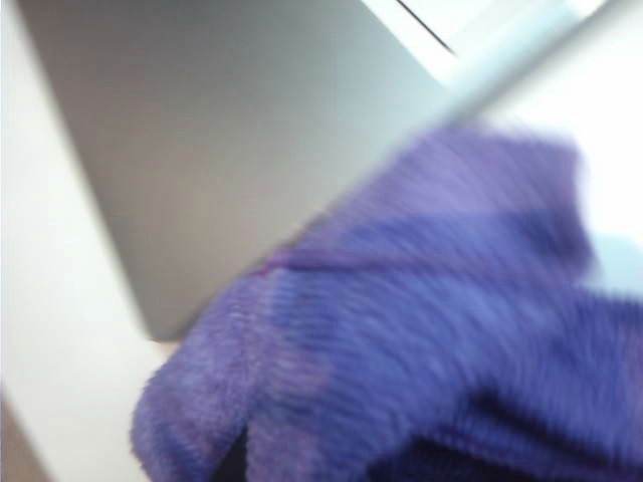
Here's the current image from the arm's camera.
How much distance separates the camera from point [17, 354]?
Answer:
Point [17, 354] sits about 213 mm away.
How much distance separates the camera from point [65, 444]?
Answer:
Point [65, 444] sits about 190 mm away.
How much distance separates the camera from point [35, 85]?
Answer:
Point [35, 85] sits about 256 mm away.
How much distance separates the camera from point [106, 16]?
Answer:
Point [106, 16] sits about 210 mm away.
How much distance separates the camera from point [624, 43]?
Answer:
Point [624, 43] sits about 140 mm away.
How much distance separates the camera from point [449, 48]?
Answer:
Point [449, 48] sits about 140 mm away.
